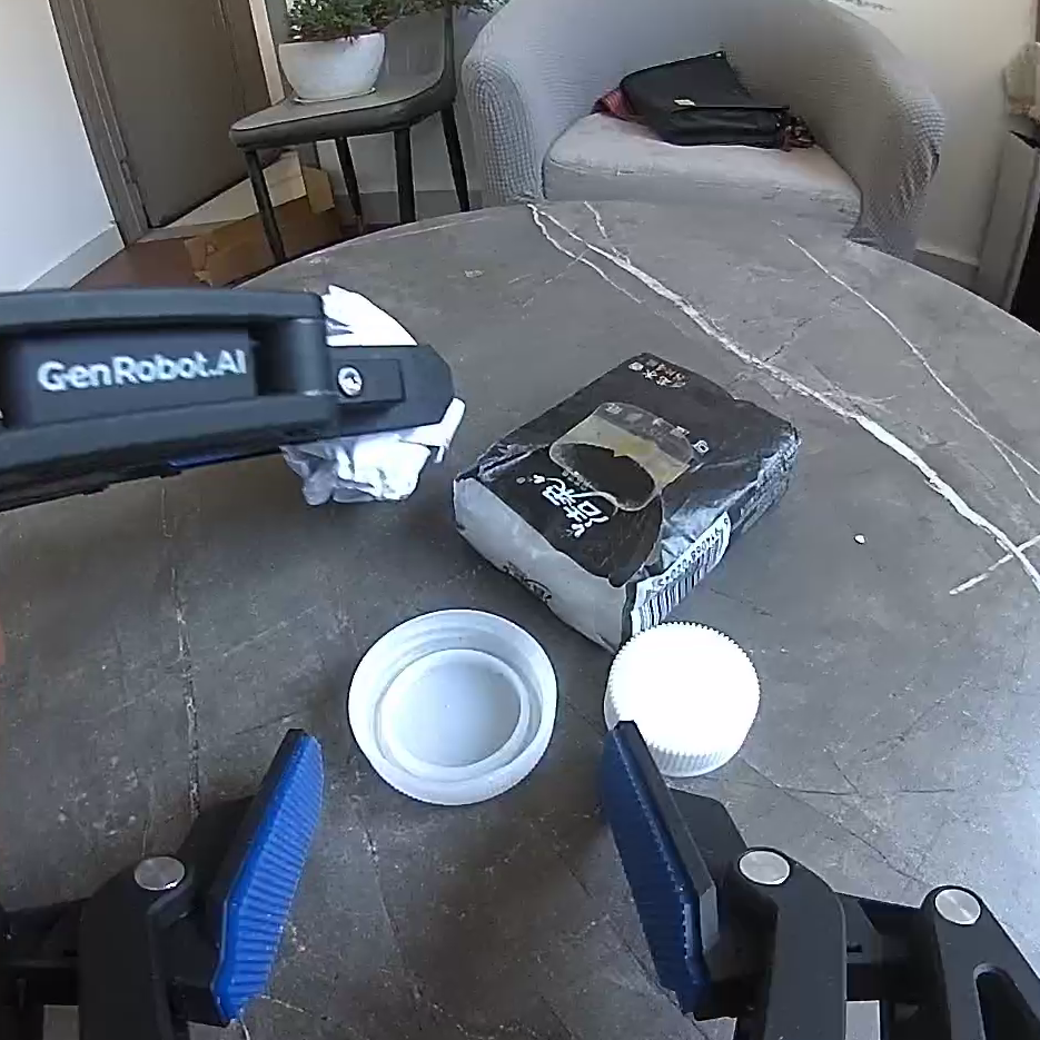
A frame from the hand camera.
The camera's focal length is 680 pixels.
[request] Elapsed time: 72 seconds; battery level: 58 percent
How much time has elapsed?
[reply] The elapsed time is 72 seconds.
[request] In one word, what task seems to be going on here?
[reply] Tidying
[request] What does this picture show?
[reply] It shows two black grippers working over a grey marble-look table with a packet, two white caps and some crumpled white material.
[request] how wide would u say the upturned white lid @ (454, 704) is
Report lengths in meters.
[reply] 0.041 m.
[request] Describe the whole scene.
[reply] A gripper with blue ribbed fingers reaches over a round grey table with white veins, where two white plastic caps and a black-and-white packet lie. Another black gripper comes in from the left holding something white and crumpled. Behind the table are a grey armchair with a black bag on it and a chair holding a potted plant.
